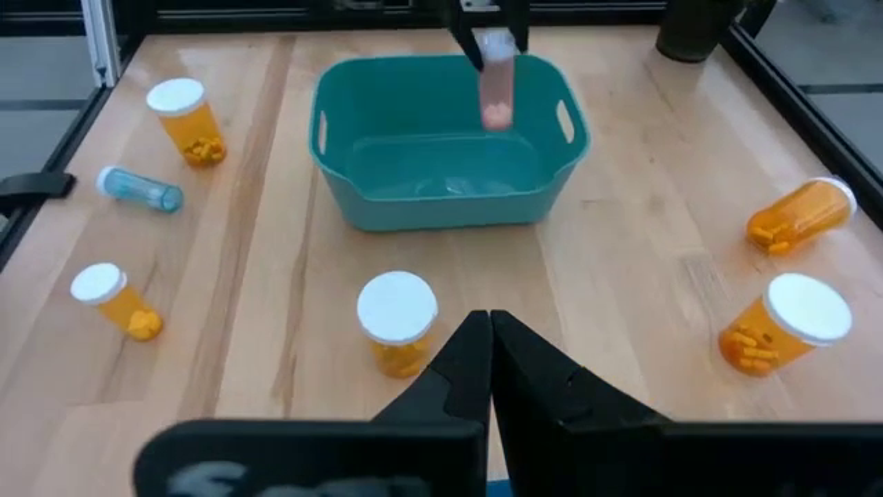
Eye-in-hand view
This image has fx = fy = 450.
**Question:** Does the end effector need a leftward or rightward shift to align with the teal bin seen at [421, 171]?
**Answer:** From what I can see, left.

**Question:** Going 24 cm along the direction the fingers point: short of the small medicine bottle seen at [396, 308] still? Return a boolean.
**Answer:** False

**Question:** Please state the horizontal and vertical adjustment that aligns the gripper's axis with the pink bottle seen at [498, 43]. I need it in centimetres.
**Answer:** To line the gripper up with the pink bottle seen at [498, 43] in its own frame, it should move 2.3 cm to the right and 7.9 cm up.

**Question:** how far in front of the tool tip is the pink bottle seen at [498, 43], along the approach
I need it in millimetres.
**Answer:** Approximately 207 mm.

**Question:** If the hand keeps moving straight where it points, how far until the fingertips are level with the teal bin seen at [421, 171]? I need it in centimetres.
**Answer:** 31.4 cm forward.

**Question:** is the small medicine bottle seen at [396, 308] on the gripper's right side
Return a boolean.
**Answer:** False

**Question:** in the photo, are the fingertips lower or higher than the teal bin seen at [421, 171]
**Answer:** The fingertips are lower in the photo.

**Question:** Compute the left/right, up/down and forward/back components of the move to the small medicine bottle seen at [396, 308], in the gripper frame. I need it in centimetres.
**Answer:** It's 3.7 cm to the left, 6.4 cm down and 12.9 cm forward.

